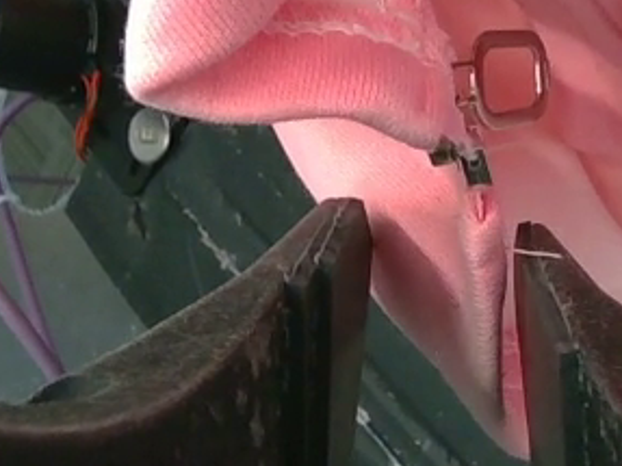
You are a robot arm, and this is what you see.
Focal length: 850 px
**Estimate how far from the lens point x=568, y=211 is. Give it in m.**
0.169

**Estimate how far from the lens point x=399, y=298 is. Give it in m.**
0.145

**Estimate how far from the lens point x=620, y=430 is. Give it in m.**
0.060

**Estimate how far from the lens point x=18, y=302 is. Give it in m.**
0.525

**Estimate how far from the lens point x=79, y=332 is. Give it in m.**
0.489

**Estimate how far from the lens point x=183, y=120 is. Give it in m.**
0.435

